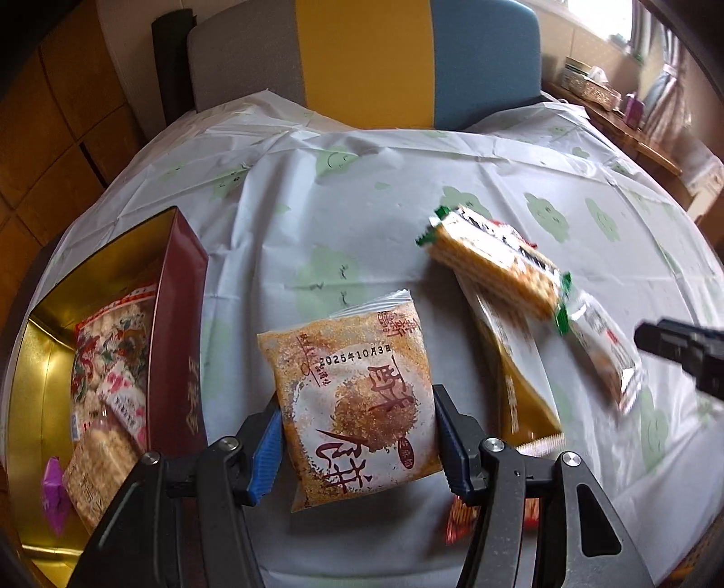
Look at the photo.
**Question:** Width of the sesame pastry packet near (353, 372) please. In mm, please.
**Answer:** 57 mm

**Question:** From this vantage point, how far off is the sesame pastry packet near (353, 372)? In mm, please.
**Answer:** 102 mm

